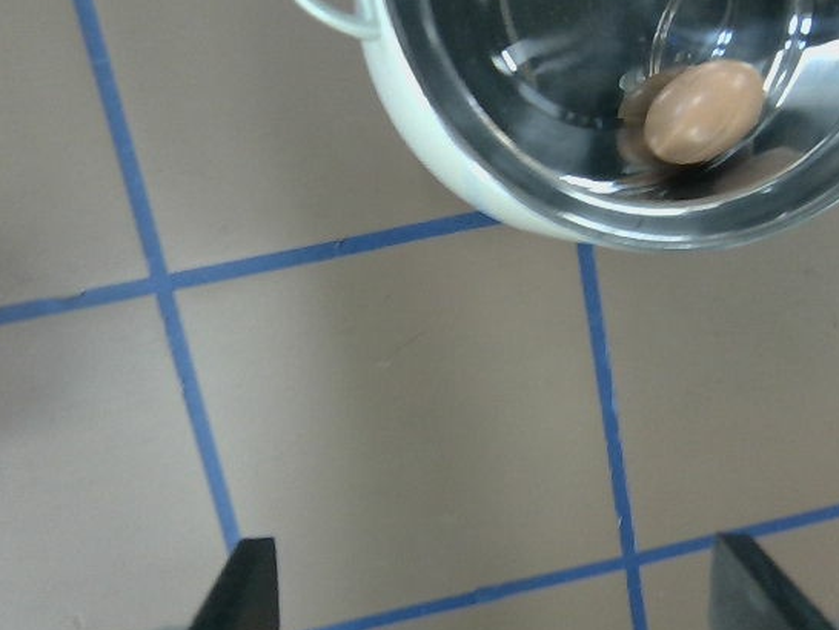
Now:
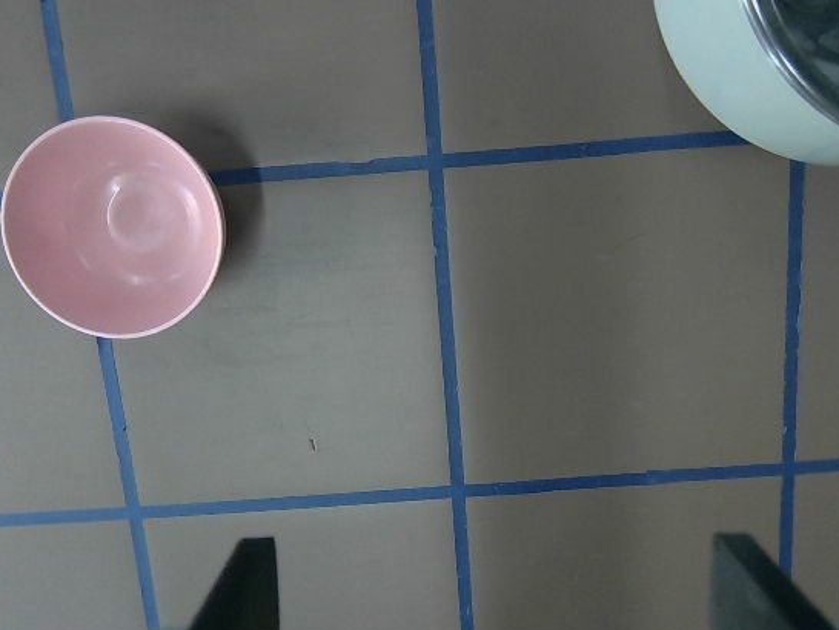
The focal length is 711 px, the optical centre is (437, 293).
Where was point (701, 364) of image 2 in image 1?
[514, 466]
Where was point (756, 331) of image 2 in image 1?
[569, 420]
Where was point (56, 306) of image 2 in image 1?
out of view
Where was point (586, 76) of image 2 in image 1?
[323, 163]
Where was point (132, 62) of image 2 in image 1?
out of view
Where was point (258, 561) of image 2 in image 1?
on the gripper
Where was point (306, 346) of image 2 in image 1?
[48, 515]
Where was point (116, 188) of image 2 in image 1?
out of view
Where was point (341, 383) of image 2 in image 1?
[100, 550]
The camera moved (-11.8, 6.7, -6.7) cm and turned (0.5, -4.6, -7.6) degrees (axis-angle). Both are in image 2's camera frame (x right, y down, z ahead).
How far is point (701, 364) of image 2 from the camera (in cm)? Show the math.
In image 1: (514, 466)
Lens distortion: small
With the camera's turn undone = (514, 466) rotated by (-0.5, 4.6, 7.6) degrees = (548, 487)
Shift in x = 548 − 701 = -153 px
Pixels from centre = 548 − 437 = 111 px
Depth = (focal length × move right − pixels from centre × move ahead) / shift = (711 × (-11.8) − 111 × (-6.7)) / (-153) = (-8389.8 − (-743.7)) / (-153) = -7646.1 / (-153) = 50.0 cm
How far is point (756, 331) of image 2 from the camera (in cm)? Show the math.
In image 1: (569, 420)
Lens distortion: small
With the camera's turn undone = (569, 420) rotated by (-0.5, 4.6, 7.6) degrees = (610, 449)
Shift in x = 610 − 756 = -146 px
Pixels from centre = 610 − 437 = 173 px
Depth = (focal length × move right − pixels from centre × move ahead) / shift = (711 × (-11.8) − 173 × (-6.7)) / (-146) = (-8389.8 − (-1159.1)) / (-146) = -7230.7 / (-146) = 49.5 cm
